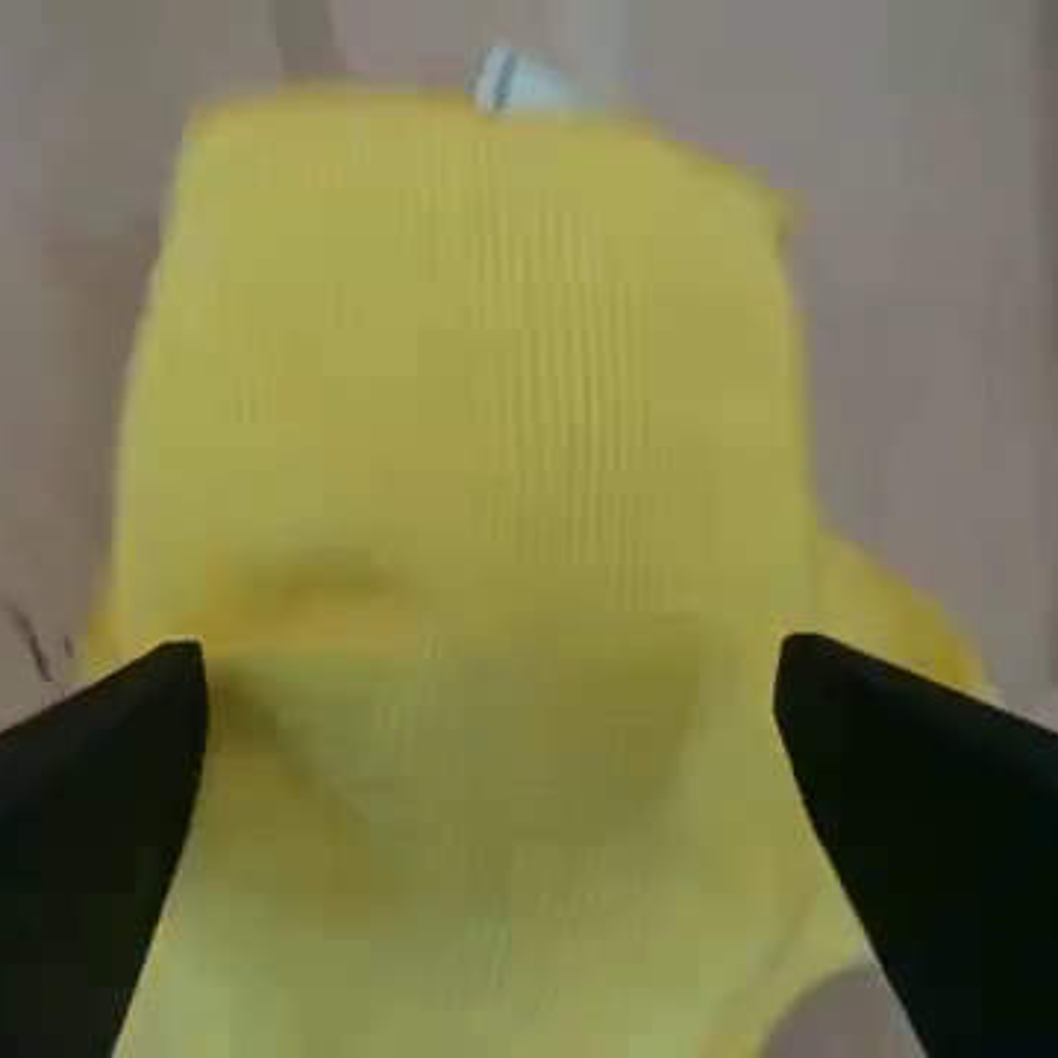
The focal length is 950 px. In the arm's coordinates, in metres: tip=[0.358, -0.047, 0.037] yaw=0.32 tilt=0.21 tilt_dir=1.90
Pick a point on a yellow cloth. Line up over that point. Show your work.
Yellow cloth: pixel (471, 533)
Where the gripper would land: (508, 690)
Offset right in the image: about -0.004 m
Offset up in the image: about 0.018 m
Image right, in the arm's axes = (cos(yaw), sin(yaw)) = (cos(0.32), sin(0.32)) = (0.949, 0.315)
Image up, in the arm's axes = (-sin(yaw), cos(yaw)) = (-0.315, 0.949)
Move = offset right * image right + offset up * image up = -0.004 * (0.949, 0.315) + 0.018 * (-0.315, 0.949) = (-0.009, 0.016) m
Target = tip + move = (0.358, -0.047) + (-0.009, 0.016) = (0.349, -0.031) m
Distance to move = sqrt((-0.009)^2 + 0.016^2) = 0.018 m
Lined up before moving (within 0.02 m)? 0.018 < 0.02, so yes
